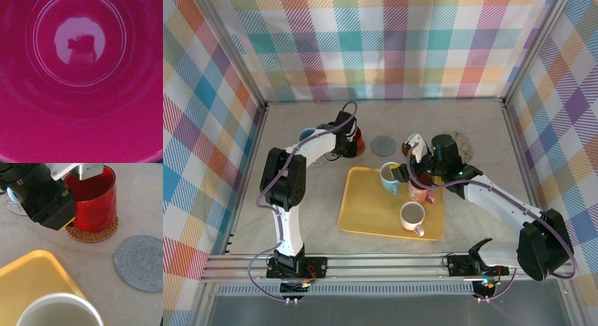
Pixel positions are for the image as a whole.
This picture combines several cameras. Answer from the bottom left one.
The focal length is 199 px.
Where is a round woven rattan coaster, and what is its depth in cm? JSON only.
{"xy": [94, 236], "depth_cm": 36.9}
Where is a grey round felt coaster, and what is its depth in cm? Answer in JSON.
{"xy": [147, 262], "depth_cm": 31.8}
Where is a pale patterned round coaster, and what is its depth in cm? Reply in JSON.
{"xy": [14, 205], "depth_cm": 46.1}
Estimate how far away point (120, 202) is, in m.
0.420
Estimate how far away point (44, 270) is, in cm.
34.0
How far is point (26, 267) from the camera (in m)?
0.350
